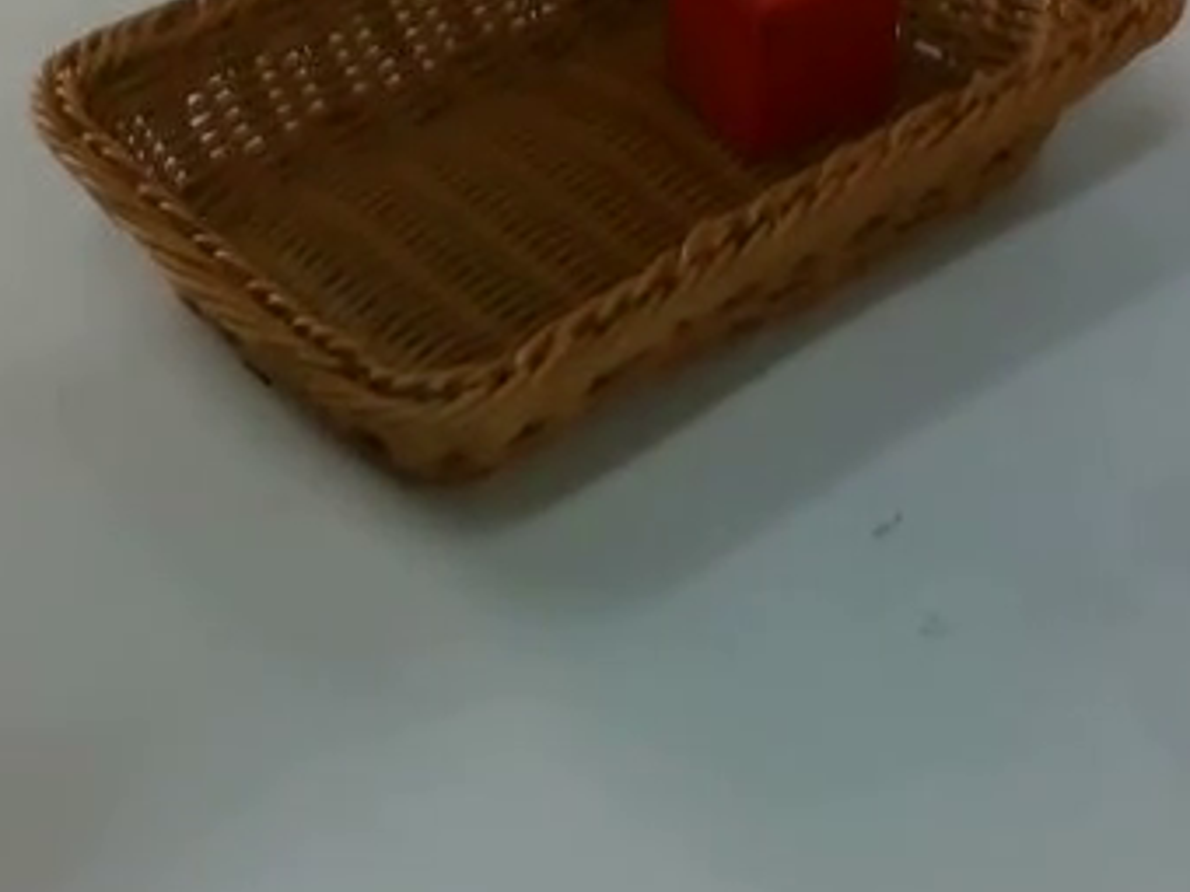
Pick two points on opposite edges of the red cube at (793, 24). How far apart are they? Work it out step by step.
Physical size ≈ 6.7 cm
Opposite edges: (670, 24), (894, 24)
Size in pixels = 894 - 670 = 224 px
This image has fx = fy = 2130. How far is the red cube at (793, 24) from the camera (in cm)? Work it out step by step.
Depth = focal length · physical size / size in pixels = 2130 · 6.7 / 224 = 63.7 cm
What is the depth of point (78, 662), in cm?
54.4
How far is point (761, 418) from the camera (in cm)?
59.3
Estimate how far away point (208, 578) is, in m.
0.561
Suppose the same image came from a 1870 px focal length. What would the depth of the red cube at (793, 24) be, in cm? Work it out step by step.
Depth = focal length · physical size / size in pixels = 1870 · 6.7 / 224 = 55.9 cm
